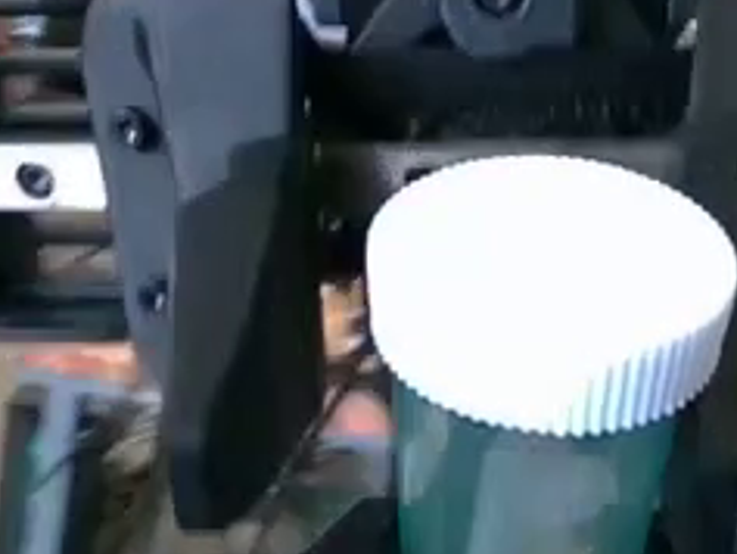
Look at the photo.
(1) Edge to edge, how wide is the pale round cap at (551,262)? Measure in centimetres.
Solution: 2.7
